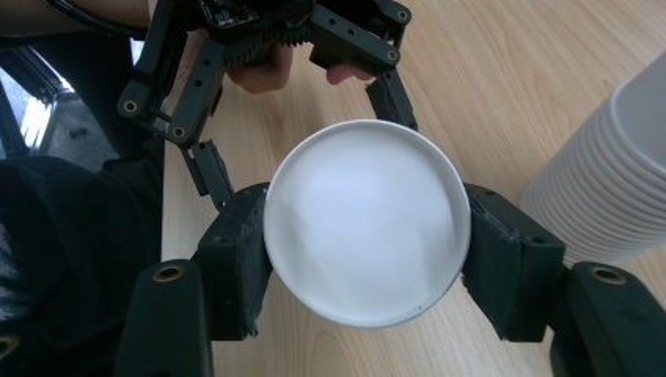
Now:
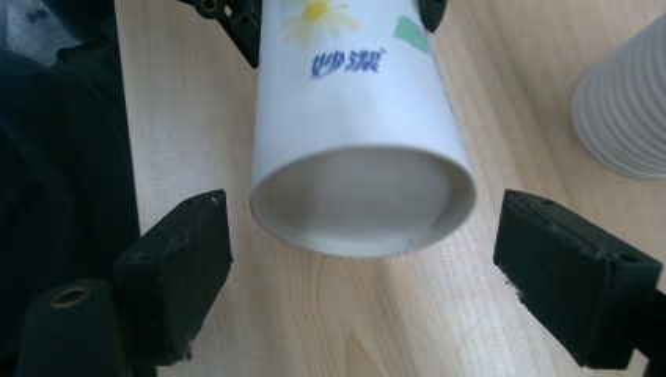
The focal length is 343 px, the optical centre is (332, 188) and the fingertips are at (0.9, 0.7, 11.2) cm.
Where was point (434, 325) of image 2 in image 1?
out of view
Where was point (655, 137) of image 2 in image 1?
[575, 231]
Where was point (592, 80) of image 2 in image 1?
[530, 190]
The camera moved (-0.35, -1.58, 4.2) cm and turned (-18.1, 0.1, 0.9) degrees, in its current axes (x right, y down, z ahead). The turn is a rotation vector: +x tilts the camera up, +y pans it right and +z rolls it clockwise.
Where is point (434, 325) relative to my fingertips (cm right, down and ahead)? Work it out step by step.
Match in image 1: out of view, so can't triangulate
Estimated depth ≈ 17.2 cm
Right of the camera = (x - centre x) · depth / focal length = (434 - 332) · 17.2 / 343 = 5.1 cm
Down from the camera = (y - centre y) · depth / focal length = (325 - 188) · 17.2 / 343 = 6.9 cm
Offset = (right, down, depth) - fingertips = (5.1, 6.9, 17.2) - (0.9, 0.7, 11.2) = (4.2, 6.2, 6.0) cm
If I closed now, would that point be between the fingertips? no
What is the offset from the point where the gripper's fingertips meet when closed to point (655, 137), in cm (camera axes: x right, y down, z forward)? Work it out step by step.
Match in image 1: (575, 231)
Lens distortion: small
Without the rotation = (575, 231) rotated by (18.1, -0.1, -0.9) degrees = (577, 118)
Disparity in x = 577 - 655 = -78 px
Pixels from centre = 577 - 332 = 245 px
Depth = (focal length · move right - pixels from centre · move ahead) / disparity = (343 · (-0.35) - 245 · 4.2) / (-78) = (-120.05 - 1029) / (-78) = -1149.05 / (-78) = 14.7 cm
Right of the camera ≈ 14.0 cm
Down from the camera ≈ -2.2 cm
Offset = (right, down, depth) - fingertips = (14.0, -2.2, 14.7) - (0.9, 0.7, 11.2) = (13.1, -2.9, 3.5) cm
If I closed now, would that point be between the fingertips? no
